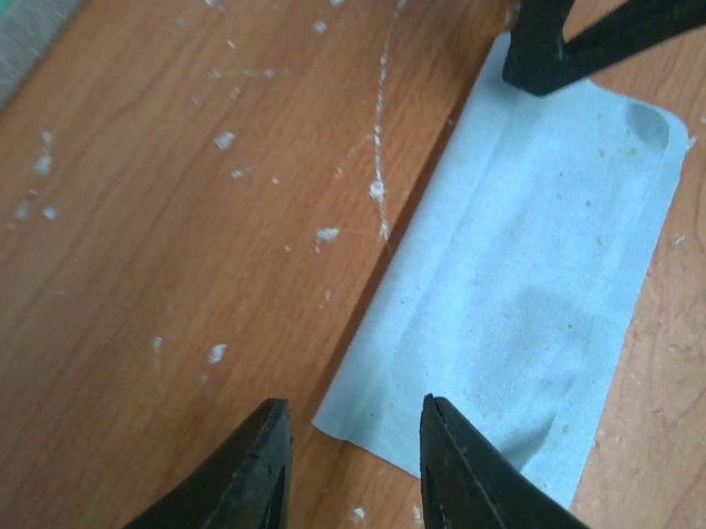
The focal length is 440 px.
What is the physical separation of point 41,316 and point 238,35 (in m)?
0.112

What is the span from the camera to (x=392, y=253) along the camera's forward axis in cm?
13.4

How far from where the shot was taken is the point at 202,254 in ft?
0.439

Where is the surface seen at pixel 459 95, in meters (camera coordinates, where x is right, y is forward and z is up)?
(0.035, 0.145, 0.056)

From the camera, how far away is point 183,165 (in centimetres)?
14.0

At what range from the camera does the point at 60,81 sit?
0.145 metres

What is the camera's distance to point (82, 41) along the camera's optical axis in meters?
0.149

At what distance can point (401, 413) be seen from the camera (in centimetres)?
12.3

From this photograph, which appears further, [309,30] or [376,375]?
[309,30]

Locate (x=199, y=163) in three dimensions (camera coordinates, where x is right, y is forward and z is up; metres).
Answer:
(-0.049, 0.140, 0.033)

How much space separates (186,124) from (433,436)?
0.398 ft

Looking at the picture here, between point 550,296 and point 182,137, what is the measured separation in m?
0.127

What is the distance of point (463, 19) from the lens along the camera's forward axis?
15.1 cm

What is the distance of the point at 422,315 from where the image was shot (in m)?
0.130

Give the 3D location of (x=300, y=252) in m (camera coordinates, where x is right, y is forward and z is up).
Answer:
(-0.016, 0.134, 0.004)

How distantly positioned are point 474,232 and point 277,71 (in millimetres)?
84

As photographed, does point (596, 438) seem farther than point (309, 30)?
No

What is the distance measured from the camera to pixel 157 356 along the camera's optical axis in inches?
5.02

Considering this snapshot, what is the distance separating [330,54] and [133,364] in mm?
118

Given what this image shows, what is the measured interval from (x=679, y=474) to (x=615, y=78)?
124 mm
